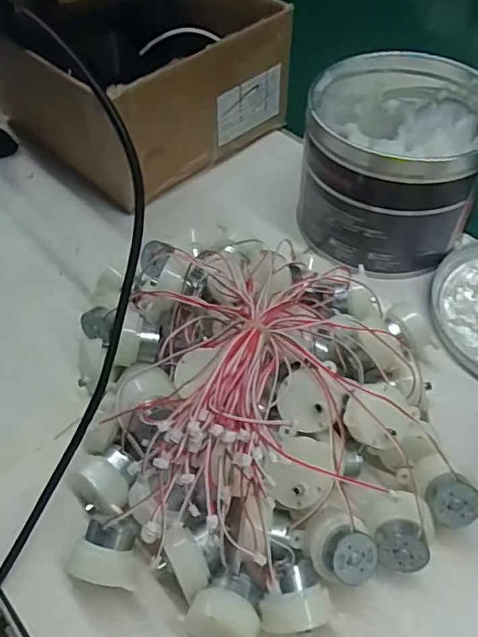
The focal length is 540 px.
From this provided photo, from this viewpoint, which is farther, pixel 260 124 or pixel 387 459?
pixel 260 124

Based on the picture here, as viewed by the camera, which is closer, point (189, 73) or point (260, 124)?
point (189, 73)

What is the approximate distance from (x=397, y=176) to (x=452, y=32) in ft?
4.746

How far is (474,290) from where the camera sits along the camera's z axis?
0.385 meters

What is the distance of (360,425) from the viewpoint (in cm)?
27.3

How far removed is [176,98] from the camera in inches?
15.41

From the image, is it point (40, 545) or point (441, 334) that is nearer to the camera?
point (40, 545)

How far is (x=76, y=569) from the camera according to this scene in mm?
257

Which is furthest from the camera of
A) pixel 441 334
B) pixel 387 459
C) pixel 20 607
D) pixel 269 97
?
pixel 269 97

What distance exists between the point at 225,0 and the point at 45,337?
0.324 meters

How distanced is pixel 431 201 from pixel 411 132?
0.093m

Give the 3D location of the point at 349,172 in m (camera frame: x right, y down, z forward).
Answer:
(0.073, -0.096, 0.356)

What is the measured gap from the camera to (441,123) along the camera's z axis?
0.406 meters

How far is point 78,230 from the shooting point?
43.3 centimetres

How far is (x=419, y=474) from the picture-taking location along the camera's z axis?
0.283 m

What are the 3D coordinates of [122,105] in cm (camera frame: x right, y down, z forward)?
(-7.9, -14.4, 36.1)

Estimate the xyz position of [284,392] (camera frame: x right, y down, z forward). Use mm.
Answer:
(24, 39, 286)

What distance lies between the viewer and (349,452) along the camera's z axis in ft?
0.940

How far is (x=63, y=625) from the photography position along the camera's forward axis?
25.9 centimetres

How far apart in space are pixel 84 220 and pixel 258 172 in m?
0.157

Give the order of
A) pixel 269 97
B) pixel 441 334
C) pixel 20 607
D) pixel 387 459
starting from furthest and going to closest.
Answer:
pixel 269 97
pixel 441 334
pixel 387 459
pixel 20 607

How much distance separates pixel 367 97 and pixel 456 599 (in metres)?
0.344

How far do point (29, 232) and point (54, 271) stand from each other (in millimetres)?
57
